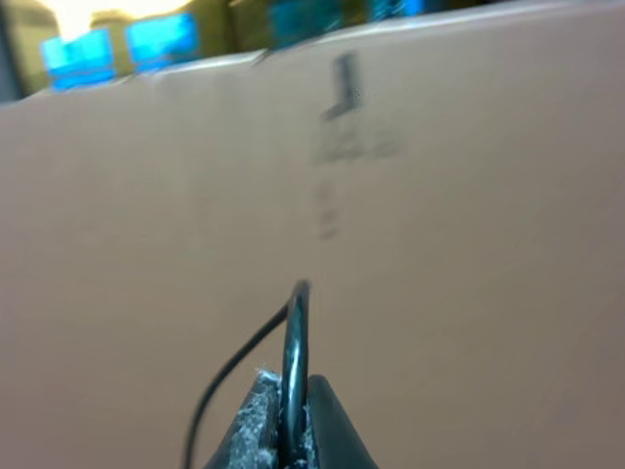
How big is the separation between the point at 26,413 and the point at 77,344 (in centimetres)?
18.0

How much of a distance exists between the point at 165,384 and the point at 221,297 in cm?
18.3

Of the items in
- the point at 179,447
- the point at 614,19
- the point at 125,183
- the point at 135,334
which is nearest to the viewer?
the point at 614,19

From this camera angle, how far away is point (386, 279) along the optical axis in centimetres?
60.4

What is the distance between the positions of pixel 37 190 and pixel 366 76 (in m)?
0.485

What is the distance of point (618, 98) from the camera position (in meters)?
0.504

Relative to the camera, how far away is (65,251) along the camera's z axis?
0.649 meters

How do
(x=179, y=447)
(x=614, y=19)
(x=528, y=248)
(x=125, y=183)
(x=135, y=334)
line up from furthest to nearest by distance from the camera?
(x=179, y=447)
(x=135, y=334)
(x=125, y=183)
(x=528, y=248)
(x=614, y=19)

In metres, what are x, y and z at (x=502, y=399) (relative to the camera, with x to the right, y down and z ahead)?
(0.268, 0.233, 0.635)

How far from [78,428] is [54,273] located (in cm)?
27.8

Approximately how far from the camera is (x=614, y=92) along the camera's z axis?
50.3cm

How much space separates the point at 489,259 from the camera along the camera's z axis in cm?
57.9

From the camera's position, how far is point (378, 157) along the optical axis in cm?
55.9

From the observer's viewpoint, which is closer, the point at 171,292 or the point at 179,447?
the point at 171,292

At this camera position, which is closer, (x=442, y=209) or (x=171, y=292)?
(x=442, y=209)

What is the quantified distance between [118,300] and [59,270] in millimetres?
100

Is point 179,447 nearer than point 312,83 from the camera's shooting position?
No

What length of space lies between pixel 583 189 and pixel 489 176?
0.362 feet

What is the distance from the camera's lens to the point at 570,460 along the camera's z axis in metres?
0.651

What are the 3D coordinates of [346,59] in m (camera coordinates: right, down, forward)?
(0.041, -0.208, 0.531)

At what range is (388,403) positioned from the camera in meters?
0.659

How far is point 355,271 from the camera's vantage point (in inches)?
23.88

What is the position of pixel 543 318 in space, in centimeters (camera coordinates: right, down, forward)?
(30.5, 11.1, 59.4)
